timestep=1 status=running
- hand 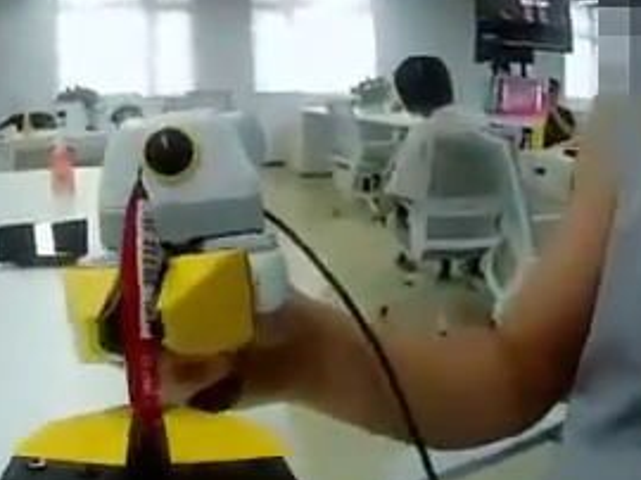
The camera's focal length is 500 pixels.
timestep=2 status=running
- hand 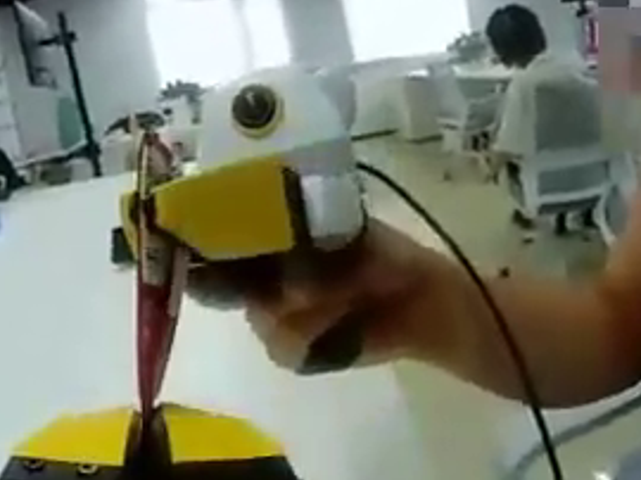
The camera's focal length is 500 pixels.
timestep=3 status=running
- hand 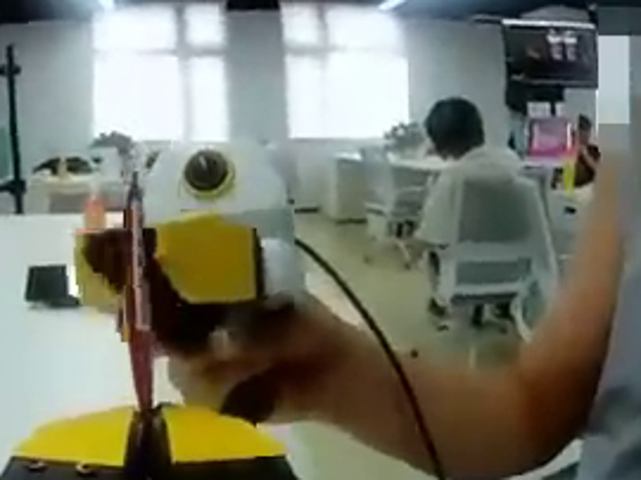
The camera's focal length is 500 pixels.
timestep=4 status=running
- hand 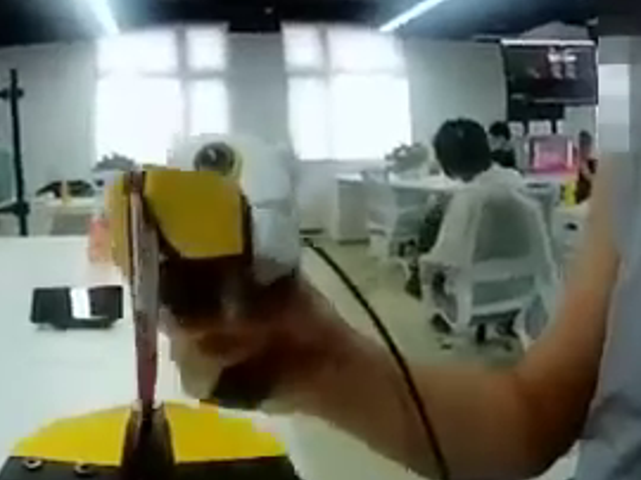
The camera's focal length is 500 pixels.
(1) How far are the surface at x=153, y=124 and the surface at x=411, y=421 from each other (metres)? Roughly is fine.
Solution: 4.7 m
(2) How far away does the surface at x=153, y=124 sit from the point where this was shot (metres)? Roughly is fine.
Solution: 4.5 m
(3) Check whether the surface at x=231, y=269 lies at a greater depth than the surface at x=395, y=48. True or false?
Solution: False
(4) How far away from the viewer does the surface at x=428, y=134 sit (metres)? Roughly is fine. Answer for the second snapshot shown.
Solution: 4.8 m
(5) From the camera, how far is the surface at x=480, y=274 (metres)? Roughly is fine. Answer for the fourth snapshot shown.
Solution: 1.8 m
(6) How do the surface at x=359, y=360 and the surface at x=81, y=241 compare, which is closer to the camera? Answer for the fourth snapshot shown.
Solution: The surface at x=359, y=360
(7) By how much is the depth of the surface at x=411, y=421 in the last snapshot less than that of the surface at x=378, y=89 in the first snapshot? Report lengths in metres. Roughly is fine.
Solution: 4.4 m
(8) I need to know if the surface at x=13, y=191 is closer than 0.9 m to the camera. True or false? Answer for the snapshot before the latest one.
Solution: False
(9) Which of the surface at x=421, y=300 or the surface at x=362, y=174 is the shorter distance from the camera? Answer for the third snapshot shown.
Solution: The surface at x=421, y=300
